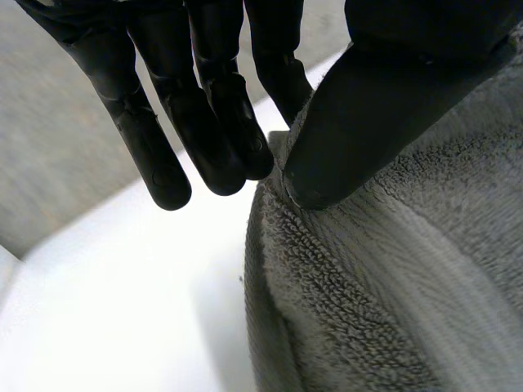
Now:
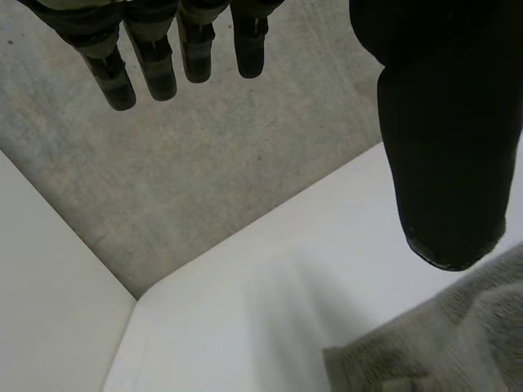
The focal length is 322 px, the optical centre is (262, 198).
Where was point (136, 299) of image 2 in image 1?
[19, 258]
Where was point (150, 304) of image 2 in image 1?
[37, 259]
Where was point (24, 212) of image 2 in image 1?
out of view
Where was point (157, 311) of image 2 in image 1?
[44, 263]
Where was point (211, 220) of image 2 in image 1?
[101, 174]
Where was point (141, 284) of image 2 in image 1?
[24, 243]
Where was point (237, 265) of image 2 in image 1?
[129, 211]
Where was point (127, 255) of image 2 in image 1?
[5, 212]
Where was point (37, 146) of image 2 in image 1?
out of view
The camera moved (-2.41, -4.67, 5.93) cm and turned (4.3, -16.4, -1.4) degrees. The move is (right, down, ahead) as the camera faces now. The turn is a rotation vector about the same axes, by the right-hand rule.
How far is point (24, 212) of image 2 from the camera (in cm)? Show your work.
Match in image 1: out of view, so can't triangulate
Estimated depth ≈ 49.5 cm
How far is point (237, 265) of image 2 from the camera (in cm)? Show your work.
Match in image 1: (129, 211)
Lens distortion: small
Corrected for the turn = (129, 211) rotated by (-4.3, 16.4, 1.4) degrees = (227, 232)
Parallax in y = 232 - 265 = -33 px
Pixels from centre = 232 - 198 = 34 px
Depth = (focal length × move down - pixels from centre × move ahead) / parallax = (322 × (-4.67) - 34 × 5.93) / (-33) = (-1503.74 - 201.62) / (-33) = -1705.36 / (-33) = 51.7 cm
